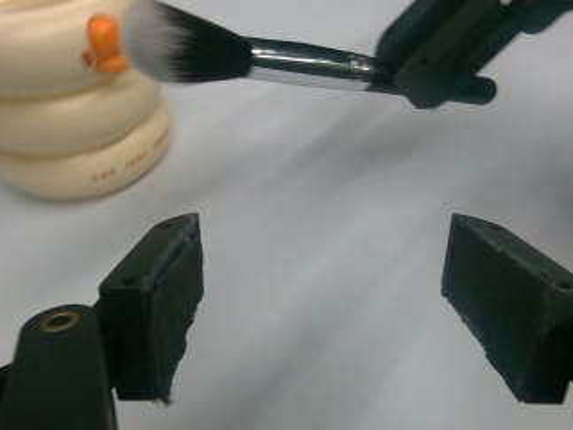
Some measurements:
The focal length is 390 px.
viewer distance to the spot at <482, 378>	17.2 centimetres
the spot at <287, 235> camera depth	21.1 centimetres
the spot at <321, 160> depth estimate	25.0 centimetres
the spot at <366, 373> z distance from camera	17.0 centimetres
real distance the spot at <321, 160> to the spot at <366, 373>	13.3 centimetres
